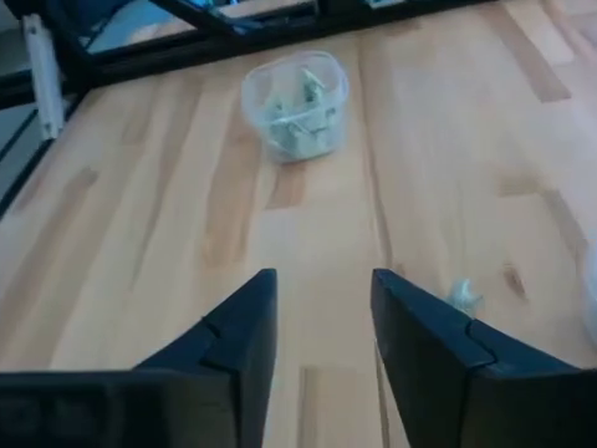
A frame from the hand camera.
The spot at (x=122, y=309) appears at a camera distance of 29.2 cm.
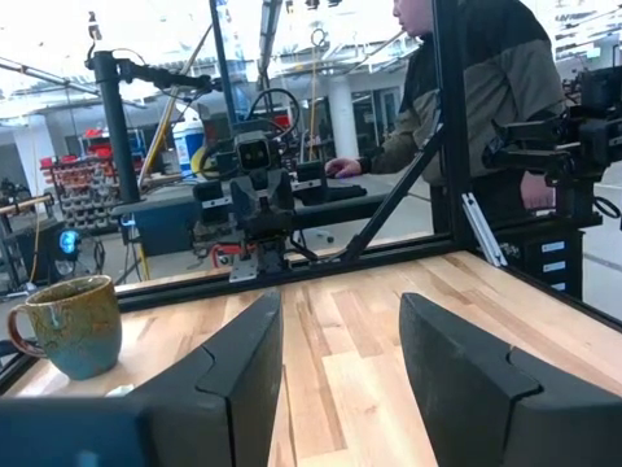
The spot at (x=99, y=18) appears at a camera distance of 407.5 cm.
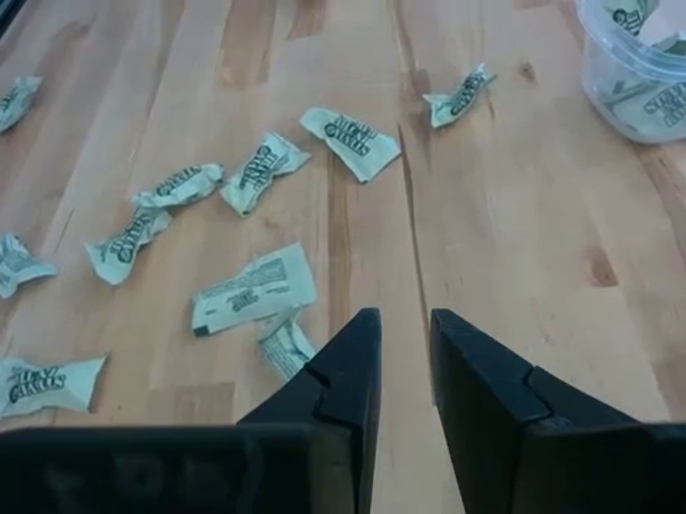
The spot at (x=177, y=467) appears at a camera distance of 3.5 cm.
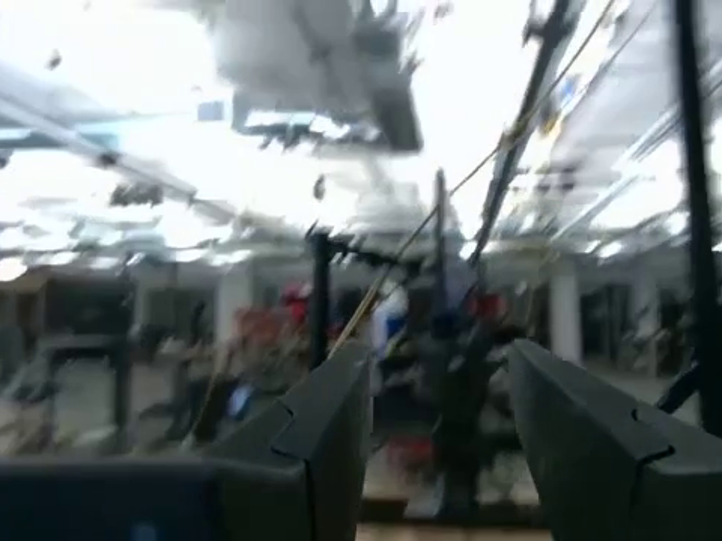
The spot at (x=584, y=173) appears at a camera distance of 386.9 cm.
